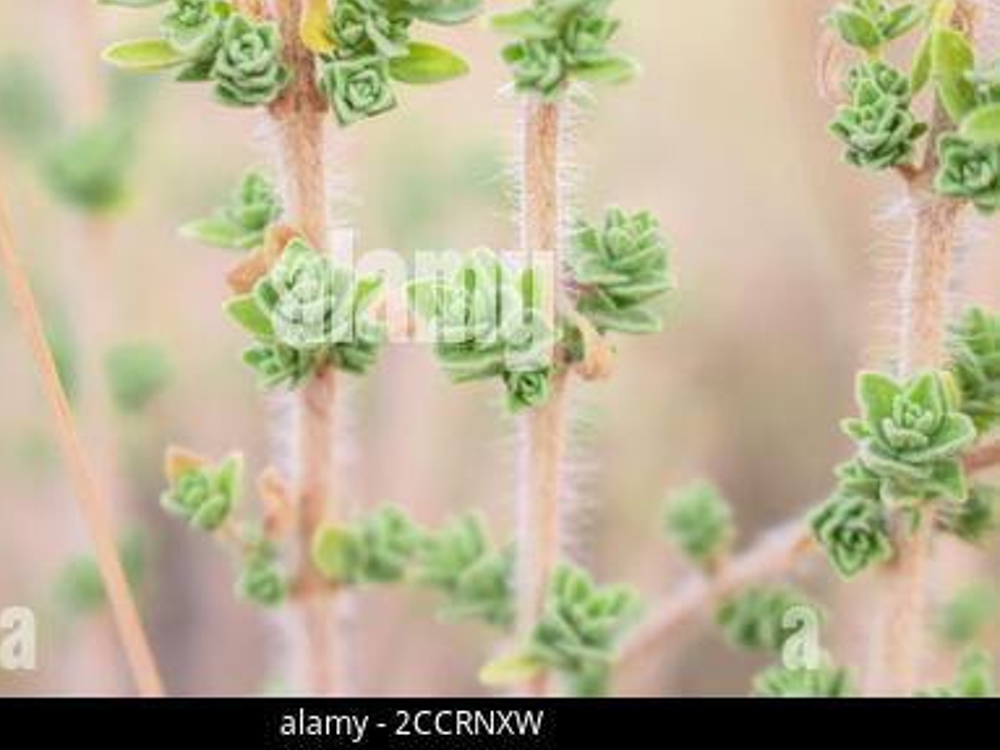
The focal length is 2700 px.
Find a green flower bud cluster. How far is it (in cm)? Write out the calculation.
Pixel: (896, 466)
Edges: (839, 570), (949, 375)
Size in pixels = √((949 − 839)² + (570 − 375)²) = 224 px
Physical size ≈ 1.3 cm
Distance = focal length × physical size / size in pixels = 2700 × 1.3 / 224 = 15.7 cm
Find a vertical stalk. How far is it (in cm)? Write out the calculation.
Pixel: (539, 419)
Edges: (539, 100), (539, 696)
Size in pixels = 696 − 100 = 596 px
Physical size ≈ 3.6 cm
Distance = focal length × physical size / size in pixels = 2700 × 3.6 / 596 = 16.3 cm
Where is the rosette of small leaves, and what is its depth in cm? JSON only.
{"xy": [489, 327], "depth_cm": 15.1}
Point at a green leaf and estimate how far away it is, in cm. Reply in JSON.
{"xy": [954, 71], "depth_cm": 14.8}
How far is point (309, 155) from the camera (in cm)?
15.9
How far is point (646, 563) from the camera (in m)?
0.243
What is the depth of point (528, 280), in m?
0.152
